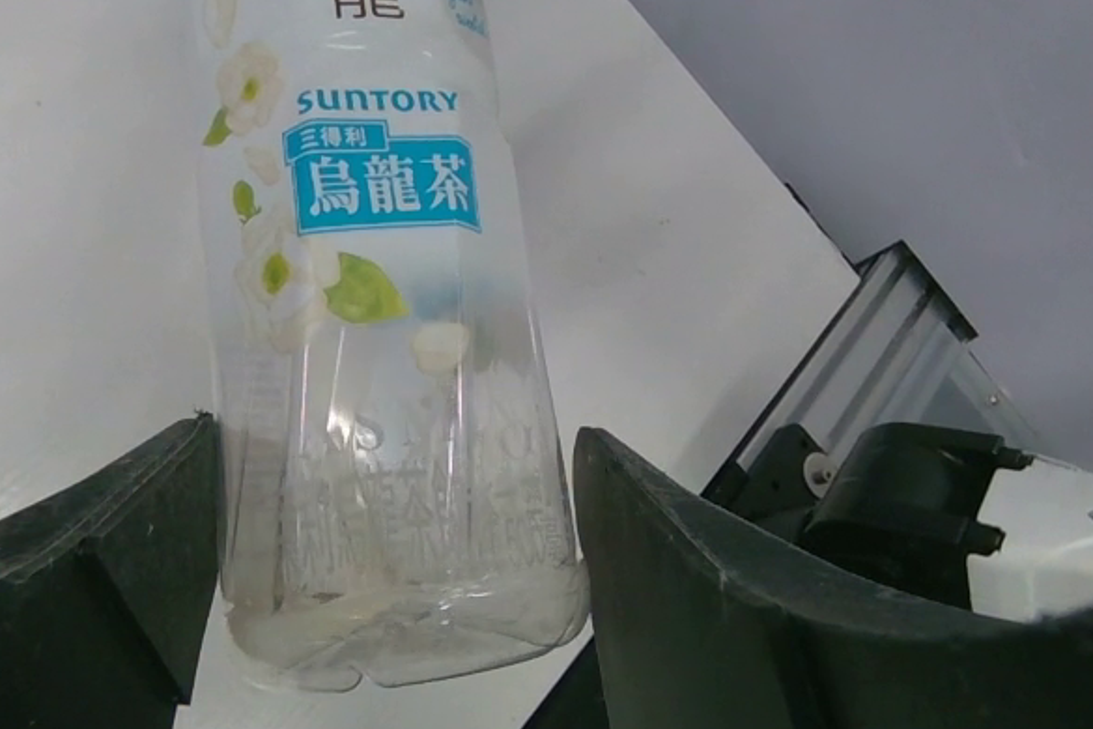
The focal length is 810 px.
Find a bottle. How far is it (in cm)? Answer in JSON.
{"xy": [402, 576], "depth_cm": 11.6}
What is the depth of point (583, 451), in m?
0.139
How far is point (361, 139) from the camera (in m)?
0.134
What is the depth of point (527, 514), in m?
0.126
